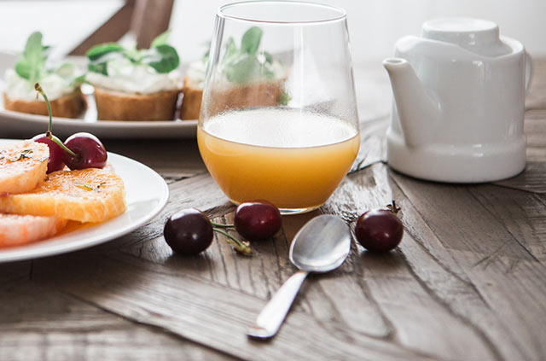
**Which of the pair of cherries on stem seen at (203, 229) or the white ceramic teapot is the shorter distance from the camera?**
The pair of cherries on stem

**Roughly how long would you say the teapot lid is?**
Approximately 0.059 m

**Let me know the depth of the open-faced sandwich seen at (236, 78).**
Approximately 0.573 m

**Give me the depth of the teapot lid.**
Approximately 0.646 m

